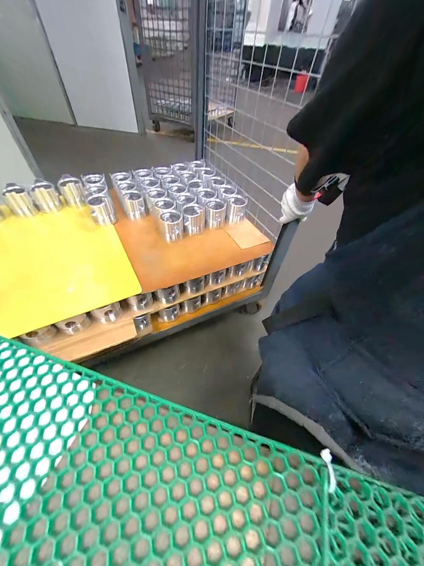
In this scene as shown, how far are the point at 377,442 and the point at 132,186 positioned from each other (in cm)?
101.5

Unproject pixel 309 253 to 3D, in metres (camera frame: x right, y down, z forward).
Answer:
(0.331, -0.096, 0.727)

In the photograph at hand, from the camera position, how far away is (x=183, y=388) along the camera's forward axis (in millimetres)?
785

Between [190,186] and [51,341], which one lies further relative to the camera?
[190,186]

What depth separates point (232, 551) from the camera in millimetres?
120

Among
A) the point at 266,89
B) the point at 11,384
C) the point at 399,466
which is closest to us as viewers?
the point at 11,384

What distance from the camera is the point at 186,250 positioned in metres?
0.72

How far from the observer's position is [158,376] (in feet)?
2.56

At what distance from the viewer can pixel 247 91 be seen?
0.71 meters

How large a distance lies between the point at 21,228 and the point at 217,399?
96.1 cm

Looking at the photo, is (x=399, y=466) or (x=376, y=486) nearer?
(x=376, y=486)

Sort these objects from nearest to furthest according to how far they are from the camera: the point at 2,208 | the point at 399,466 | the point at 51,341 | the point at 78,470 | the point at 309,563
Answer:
the point at 309,563 → the point at 78,470 → the point at 399,466 → the point at 51,341 → the point at 2,208

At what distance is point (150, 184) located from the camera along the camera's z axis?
899 millimetres

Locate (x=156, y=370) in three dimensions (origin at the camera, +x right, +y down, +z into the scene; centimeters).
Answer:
(-20.8, 33.8, 78.7)

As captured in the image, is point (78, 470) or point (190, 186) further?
point (190, 186)

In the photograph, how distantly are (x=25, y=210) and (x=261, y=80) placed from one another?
90.0 cm

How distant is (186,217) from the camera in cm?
75.7

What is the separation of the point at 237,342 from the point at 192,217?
53.0cm

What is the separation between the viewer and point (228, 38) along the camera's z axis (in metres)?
0.78

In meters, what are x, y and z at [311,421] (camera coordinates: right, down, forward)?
(0.138, 0.193, 0.283)

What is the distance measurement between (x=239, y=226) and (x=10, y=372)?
80.5 centimetres

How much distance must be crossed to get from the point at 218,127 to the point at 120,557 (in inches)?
47.23

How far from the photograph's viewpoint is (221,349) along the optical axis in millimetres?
873
